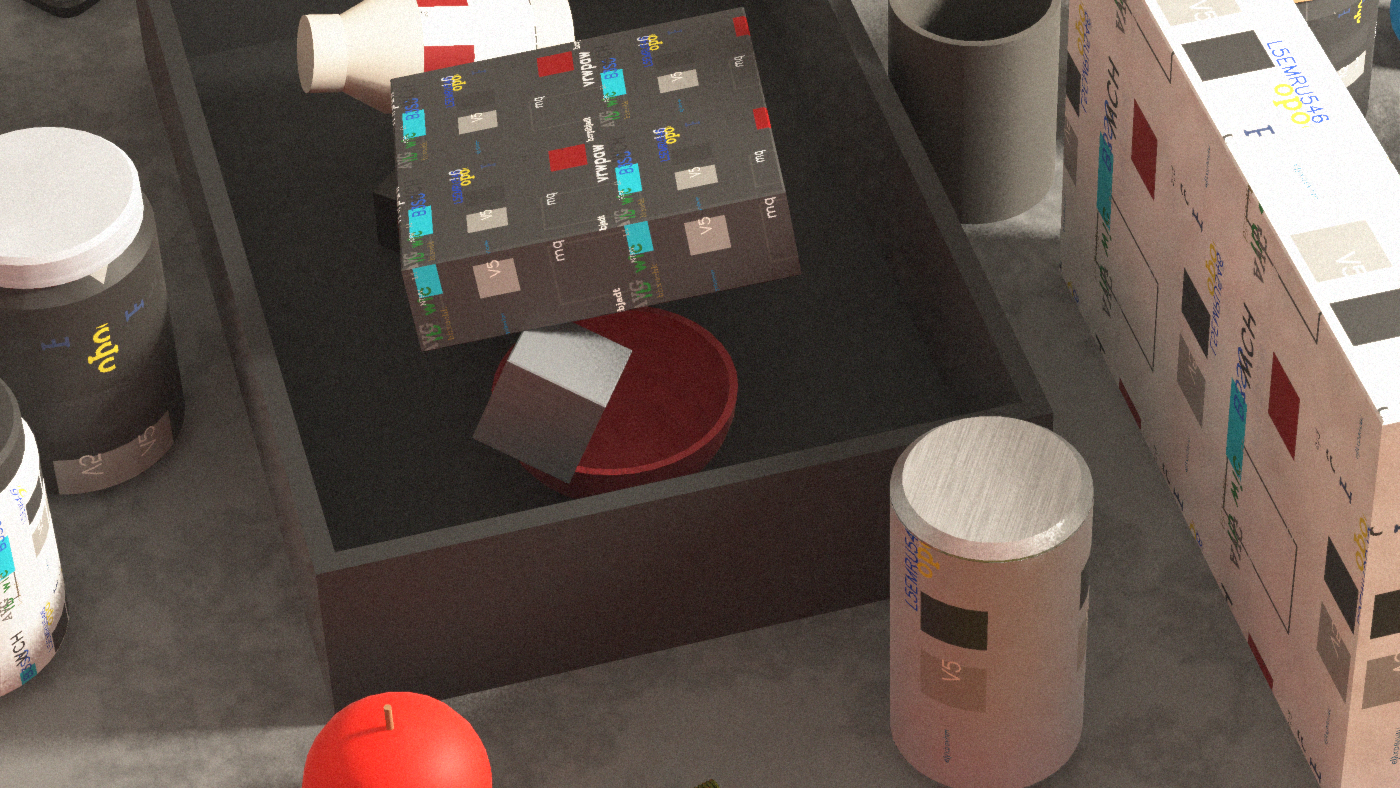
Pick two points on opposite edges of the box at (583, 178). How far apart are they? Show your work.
Real span ≈ 13.6 cm
Endpoints: (398, 217), (773, 140)
Span in the image = √((773 - 398)² + (217 - 140)²) = 383 px
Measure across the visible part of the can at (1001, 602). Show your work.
Real span ≈ 6.5 cm
Endpoints: (890, 602), (1088, 602)
Span in the image = 1088 - 890 = 198 px
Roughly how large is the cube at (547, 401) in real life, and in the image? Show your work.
Real span ≈ 5.2 cm
Endpoints: (519, 460), (583, 327)
Span in the image = √((583 - 519)² + (460 - 327)²) = 148 px
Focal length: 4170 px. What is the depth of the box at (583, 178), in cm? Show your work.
Depth = focal length × real span / span in the image = 4170 × 13.6 / 383 = 148.1 cm
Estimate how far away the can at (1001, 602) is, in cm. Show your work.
Depth = focal length × real span / span in the image = 4170 × 6.5 / 198 = 136.9 cm
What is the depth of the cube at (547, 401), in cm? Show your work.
Depth = focal length × real span / span in the image = 4170 × 5.2 / 148 = 146.5 cm
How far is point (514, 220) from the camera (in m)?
1.46
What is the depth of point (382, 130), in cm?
166.9
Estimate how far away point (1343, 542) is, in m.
1.33
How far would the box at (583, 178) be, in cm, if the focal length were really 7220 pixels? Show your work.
Depth = focal length × real span / span in the image = 7220 × 13.6 / 383 = 256.4 cm
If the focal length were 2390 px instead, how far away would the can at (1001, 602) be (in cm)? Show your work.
Depth = focal length × real span / span in the image = 2390 × 6.5 / 198 = 78.5 cm
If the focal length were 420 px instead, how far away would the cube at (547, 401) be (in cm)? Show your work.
Depth = focal length × real span / span in the image = 420 × 5.2 / 148 = 14.8 cm
